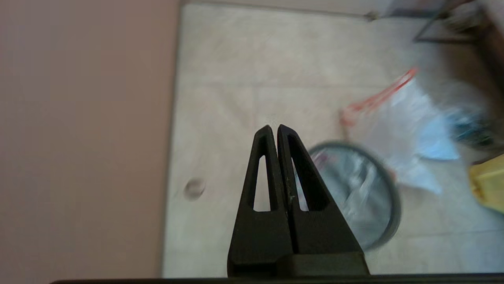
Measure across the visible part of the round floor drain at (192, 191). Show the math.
Actual size ≈ 7.5 cm
Edges: (189, 199), (199, 178)
Apparent size = √((199 - 189)² + (199 - 178)²) = 23 px
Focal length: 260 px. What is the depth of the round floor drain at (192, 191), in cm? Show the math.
Distance from the camera = focal length × actual size / apparent size = 260 × 7.5 / 23 = 84.8 cm
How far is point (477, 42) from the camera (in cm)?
133.4
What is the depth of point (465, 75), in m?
1.238
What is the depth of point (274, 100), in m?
1.028
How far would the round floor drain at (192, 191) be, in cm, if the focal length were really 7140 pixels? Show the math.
Distance from the camera = focal length × actual size / apparent size = 7140 × 7.5 / 23 = 2328.3 cm
